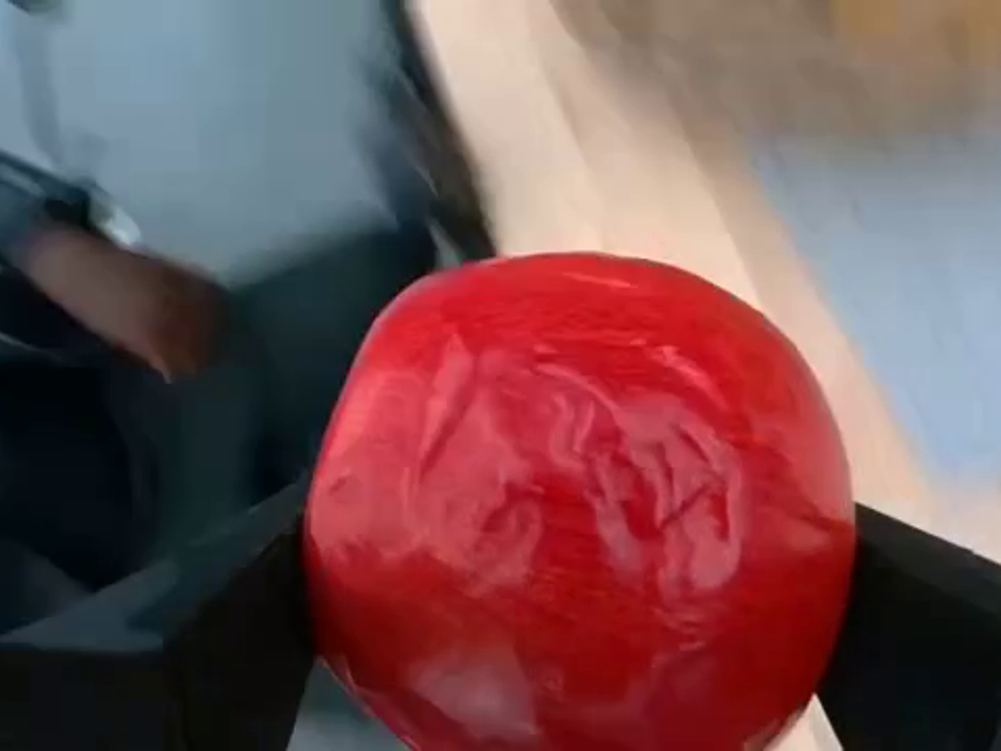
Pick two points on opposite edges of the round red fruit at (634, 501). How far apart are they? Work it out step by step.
Actual size ≈ 6.4 cm
Endpoints: (307, 501), (851, 501)
Apparent size = 851 - 307 = 544 px
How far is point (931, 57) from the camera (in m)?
0.244
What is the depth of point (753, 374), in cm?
7.6
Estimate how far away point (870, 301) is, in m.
0.250
